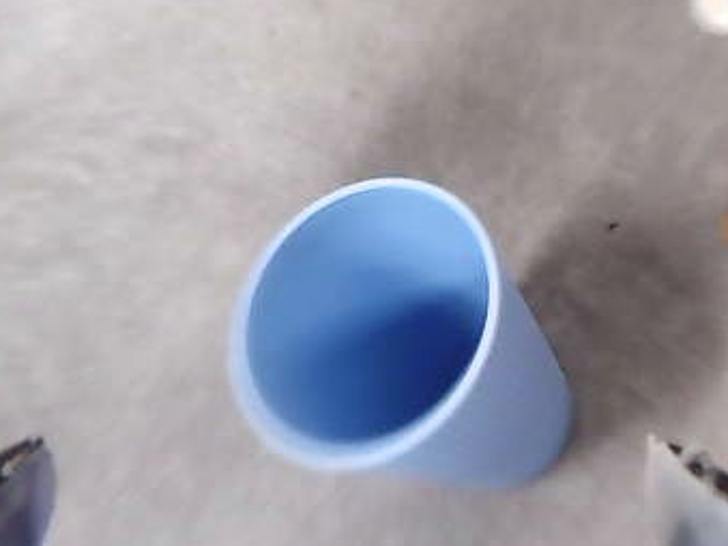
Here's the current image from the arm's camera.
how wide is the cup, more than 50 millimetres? Yep.
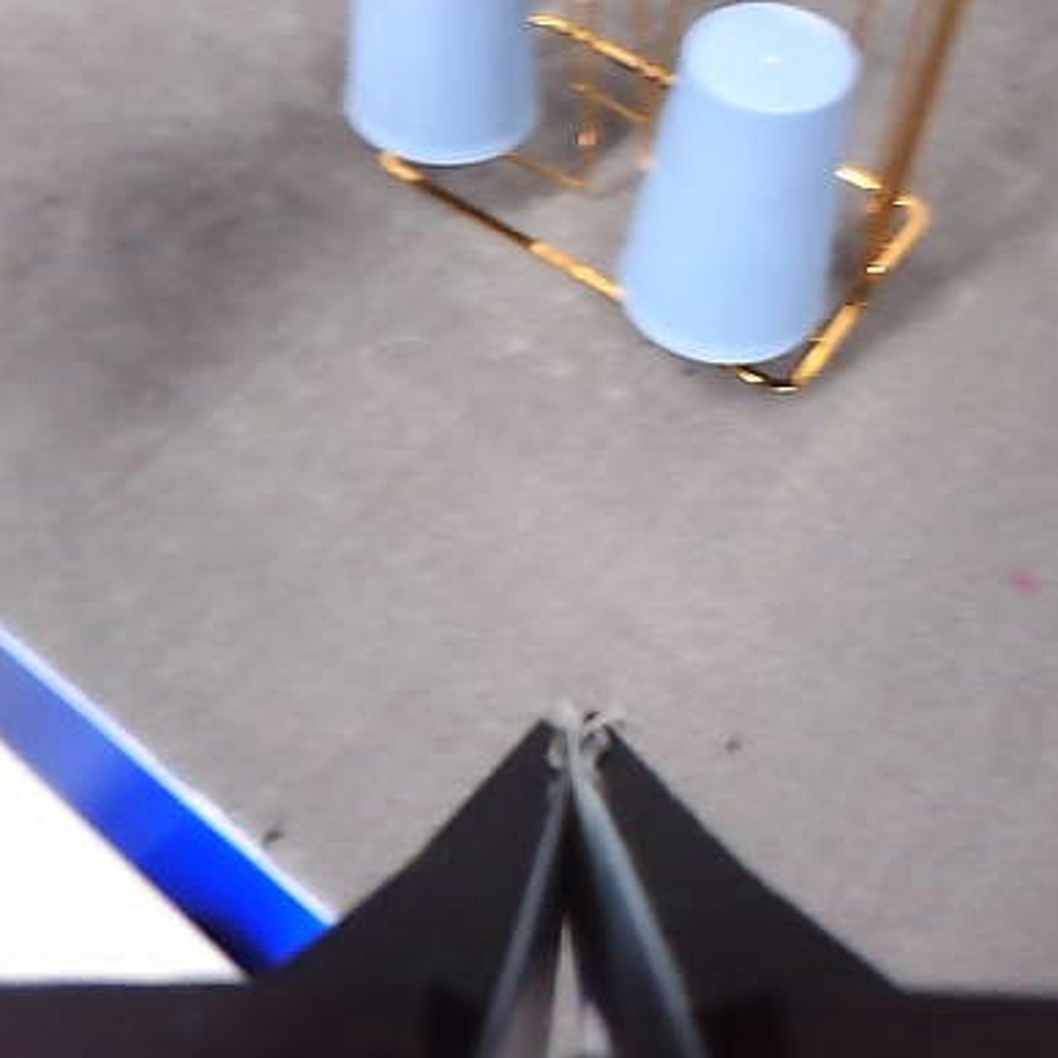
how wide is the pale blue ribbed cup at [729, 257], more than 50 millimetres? Yep.
